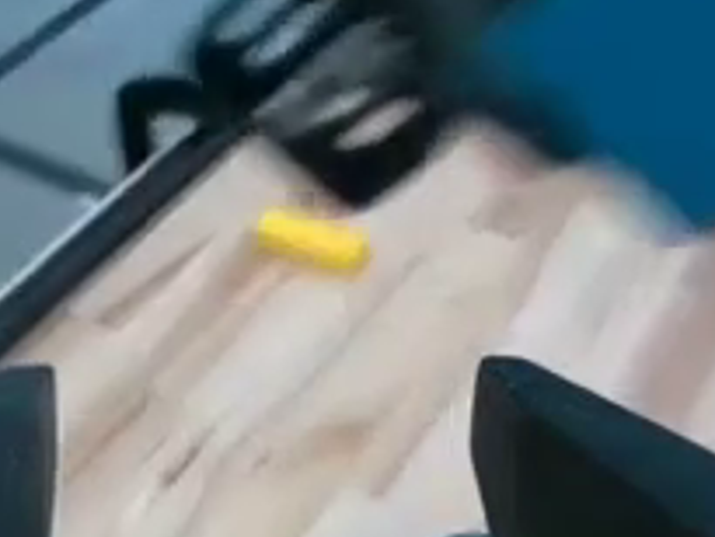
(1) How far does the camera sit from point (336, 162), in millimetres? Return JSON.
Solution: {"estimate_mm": 256}
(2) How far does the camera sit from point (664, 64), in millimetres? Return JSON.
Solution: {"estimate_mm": 146}
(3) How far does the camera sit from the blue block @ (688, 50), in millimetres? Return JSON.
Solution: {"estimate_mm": 146}
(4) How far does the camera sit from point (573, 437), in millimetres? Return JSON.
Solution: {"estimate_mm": 90}
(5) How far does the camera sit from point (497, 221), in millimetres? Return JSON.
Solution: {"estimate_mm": 758}
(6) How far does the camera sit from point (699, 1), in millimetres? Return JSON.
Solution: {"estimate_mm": 143}
